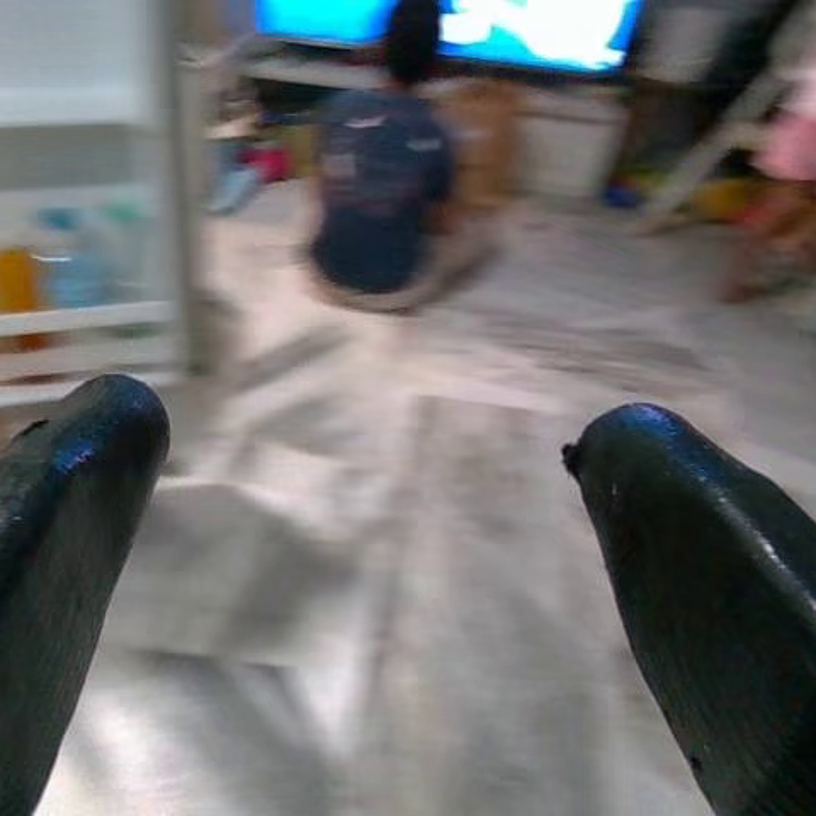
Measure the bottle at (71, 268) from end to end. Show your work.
Real size ≈ 12.8 cm
Edge pixels: (54, 208), (83, 306)
Apparent size = √((83 − 54)² + (306 − 208)²) = 102 px
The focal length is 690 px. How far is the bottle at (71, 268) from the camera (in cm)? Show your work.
Depth = focal length × real size ÷ apparent size = 690 × 12.8 ÷ 102 = 86.6 cm
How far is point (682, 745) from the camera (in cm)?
7.8
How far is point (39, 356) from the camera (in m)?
0.933
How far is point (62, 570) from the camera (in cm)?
6.9
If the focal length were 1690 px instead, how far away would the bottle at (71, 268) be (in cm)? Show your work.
Depth = focal length × real size ÷ apparent size = 1690 × 12.8 ÷ 102 = 212.1 cm
